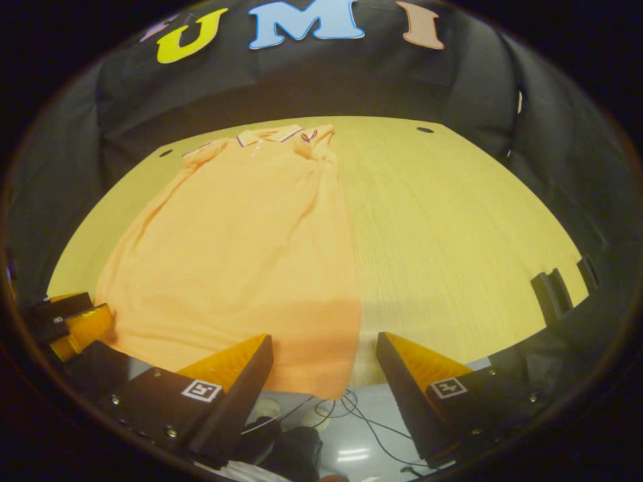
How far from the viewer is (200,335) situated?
0.150m

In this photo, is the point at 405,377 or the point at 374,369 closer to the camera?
the point at 405,377

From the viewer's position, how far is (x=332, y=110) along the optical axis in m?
0.593

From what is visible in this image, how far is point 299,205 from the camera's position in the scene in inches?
10.56

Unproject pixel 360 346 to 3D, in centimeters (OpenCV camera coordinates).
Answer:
(3.0, 9.4, 14.9)

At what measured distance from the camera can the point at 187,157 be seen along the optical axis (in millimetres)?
342

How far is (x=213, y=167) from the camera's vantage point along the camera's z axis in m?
0.365

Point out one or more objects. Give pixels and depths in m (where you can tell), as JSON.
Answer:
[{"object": "grey floor", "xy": [356, 428]}, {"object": "pale wooden table", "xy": [463, 221], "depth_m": 0.241}]

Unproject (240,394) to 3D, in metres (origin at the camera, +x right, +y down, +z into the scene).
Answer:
(-0.039, 0.082, 0.070)

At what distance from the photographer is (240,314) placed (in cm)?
16.9

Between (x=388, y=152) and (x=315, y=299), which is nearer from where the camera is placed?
(x=315, y=299)

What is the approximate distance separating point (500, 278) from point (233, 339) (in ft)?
0.932

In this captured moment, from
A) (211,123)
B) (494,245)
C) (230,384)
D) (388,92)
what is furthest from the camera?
(211,123)

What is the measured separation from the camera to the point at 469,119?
19.63 inches

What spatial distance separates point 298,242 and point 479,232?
0.762ft

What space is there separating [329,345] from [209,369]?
9.6cm

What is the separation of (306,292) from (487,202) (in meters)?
0.324

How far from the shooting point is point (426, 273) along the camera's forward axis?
7.58 inches
